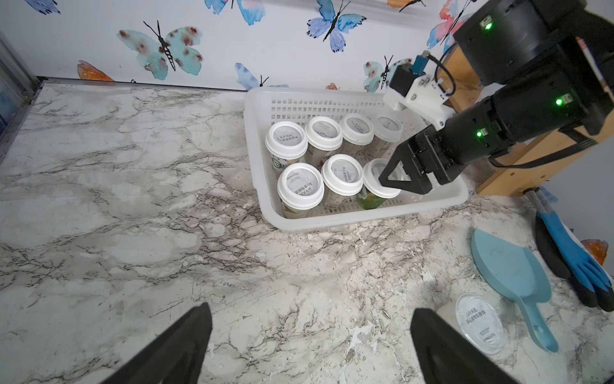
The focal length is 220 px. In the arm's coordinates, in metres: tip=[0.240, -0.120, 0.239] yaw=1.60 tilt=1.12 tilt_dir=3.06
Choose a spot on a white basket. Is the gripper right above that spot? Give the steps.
White basket: at (273, 104)
Going straight down, the gripper lands at: (270, 348)
Gap right in the image ≈ -0.038 m
Gap up in the image ≈ 0.347 m
Image right, in the arm's axes = (cos(yaw), sin(yaw)) = (cos(1.60), sin(1.60)) = (-0.029, 1.000)
Image up, in the arm's axes = (-sin(yaw), cos(yaw)) = (-1.000, -0.029)
Move = gap right · image right + gap up · image up = -0.038 · (-0.029, 1.000) + 0.347 · (-1.000, -0.029) = (-0.346, -0.048) m
Target = tip + move = (0.240, -0.120) + (-0.346, -0.048) = (-0.106, -0.168) m
Distance to move = √((-0.346)² + (-0.048)²) = 0.349 m
Lined up (within 0.02 m)? 0.349 ≥ 0.02, so no
